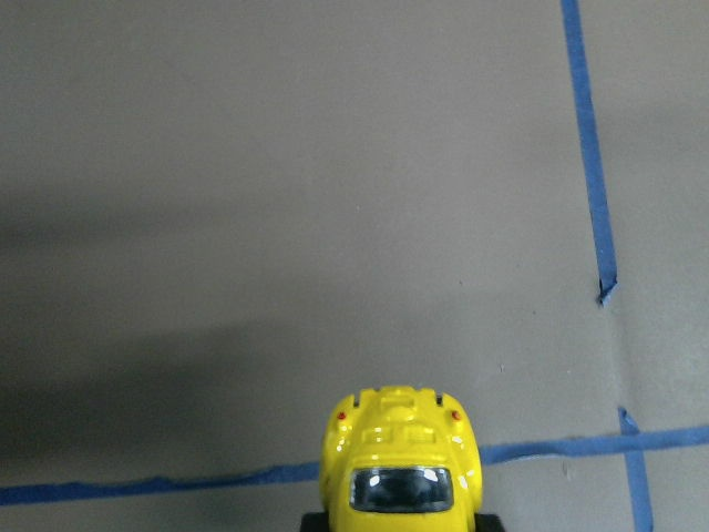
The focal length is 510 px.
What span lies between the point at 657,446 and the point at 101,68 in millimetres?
378

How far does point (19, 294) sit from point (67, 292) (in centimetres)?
2.7

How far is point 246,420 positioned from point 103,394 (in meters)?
0.081

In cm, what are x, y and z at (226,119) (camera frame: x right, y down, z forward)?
(-7.5, -8.4, 29.6)

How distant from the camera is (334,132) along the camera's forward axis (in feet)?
0.965

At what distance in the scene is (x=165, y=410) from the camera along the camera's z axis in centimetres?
28.1

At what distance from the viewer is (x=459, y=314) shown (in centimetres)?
28.2

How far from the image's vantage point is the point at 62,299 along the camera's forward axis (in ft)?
0.945

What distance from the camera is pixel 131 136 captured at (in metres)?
0.297

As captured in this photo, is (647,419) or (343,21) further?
(343,21)

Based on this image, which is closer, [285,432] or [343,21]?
[285,432]

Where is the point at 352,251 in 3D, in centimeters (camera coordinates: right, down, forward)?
(-0.2, -0.7, 28.7)

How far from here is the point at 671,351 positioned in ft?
0.910

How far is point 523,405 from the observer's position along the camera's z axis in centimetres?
27.7

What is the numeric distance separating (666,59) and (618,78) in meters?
0.030

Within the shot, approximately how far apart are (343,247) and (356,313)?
1.46 inches

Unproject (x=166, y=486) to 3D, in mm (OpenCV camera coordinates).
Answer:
(-102, 120, 277)

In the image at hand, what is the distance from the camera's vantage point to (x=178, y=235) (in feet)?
0.952

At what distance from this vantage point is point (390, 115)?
0.294 m

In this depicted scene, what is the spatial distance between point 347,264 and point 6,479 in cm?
22.1

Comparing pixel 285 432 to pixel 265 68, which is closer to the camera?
pixel 285 432
